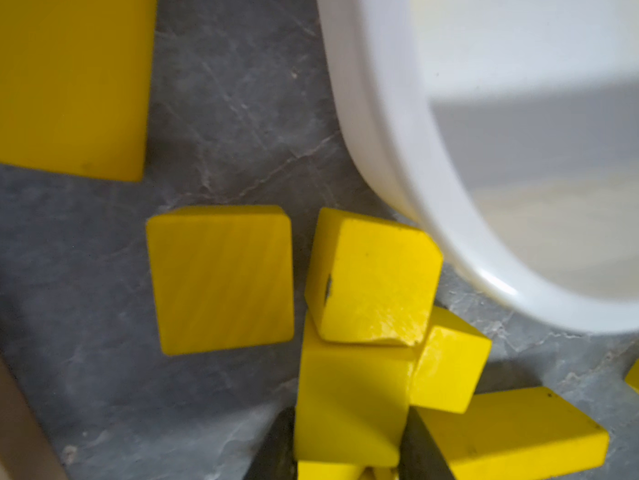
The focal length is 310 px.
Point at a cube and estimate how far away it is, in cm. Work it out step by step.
Position in the image: (373, 278)
Edges: (361, 343), (384, 220)
Span in pixels = sqrt((384 - 361)^2 + (343 - 220)^2) = 125 px
Real span: about 3.1 cm
Depth = focal length * real span / span in pixels = 310 * 3.1 / 125 = 7.7 cm
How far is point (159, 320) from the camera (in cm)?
6.9
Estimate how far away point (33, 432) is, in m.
0.090
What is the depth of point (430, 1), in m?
0.094
